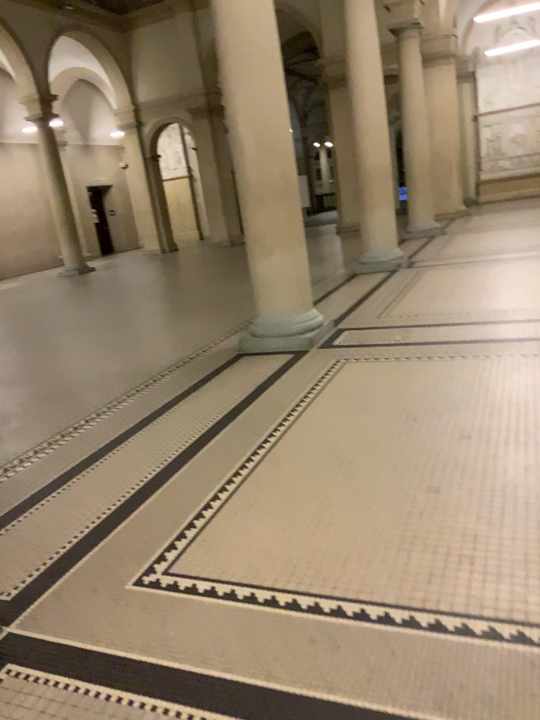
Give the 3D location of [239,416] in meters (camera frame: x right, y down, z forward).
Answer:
(-0.19, 0.41, 3.81)

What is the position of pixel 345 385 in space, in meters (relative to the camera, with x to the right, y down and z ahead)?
(0.52, 0.23, 4.05)

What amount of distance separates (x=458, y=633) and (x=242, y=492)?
1258mm

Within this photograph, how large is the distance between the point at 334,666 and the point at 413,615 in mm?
313

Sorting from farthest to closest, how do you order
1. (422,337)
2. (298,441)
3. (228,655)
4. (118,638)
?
(422,337) → (298,441) → (118,638) → (228,655)

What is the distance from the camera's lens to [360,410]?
3.59 meters

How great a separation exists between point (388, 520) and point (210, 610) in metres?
0.80

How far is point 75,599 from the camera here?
2.21 metres

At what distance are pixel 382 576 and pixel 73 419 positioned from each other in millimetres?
2820

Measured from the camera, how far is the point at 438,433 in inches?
124

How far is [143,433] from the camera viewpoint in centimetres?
378

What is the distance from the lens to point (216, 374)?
4.78m

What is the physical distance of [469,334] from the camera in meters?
4.72

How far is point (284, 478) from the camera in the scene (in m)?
2.90

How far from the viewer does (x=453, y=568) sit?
2.07 meters

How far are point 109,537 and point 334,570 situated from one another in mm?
1032

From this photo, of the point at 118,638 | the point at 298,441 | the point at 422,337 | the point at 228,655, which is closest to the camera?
the point at 228,655

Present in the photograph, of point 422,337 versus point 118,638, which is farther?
point 422,337

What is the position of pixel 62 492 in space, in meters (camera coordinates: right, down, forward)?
(-1.07, 0.73, 3.11)

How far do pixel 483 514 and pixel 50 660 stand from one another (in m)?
1.65

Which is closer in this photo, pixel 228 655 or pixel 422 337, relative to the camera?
pixel 228 655

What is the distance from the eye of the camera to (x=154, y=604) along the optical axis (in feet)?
6.95
